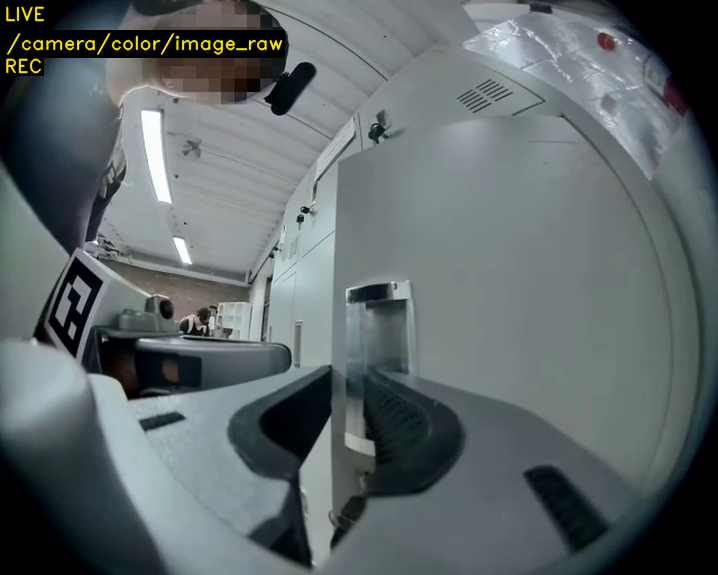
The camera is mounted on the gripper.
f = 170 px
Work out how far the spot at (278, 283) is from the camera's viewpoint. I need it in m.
0.61 m
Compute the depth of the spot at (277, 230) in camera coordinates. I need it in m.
2.46 m
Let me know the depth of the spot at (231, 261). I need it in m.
3.63 m
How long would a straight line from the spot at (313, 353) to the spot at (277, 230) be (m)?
2.59 m
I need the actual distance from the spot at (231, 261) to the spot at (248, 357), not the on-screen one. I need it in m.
4.59 m
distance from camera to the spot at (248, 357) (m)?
0.09 m
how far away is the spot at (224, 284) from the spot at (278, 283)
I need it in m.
4.64 m
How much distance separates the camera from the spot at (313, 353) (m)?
0.31 m
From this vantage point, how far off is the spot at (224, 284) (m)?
4.00 m
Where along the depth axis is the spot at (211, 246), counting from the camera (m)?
2.93 m
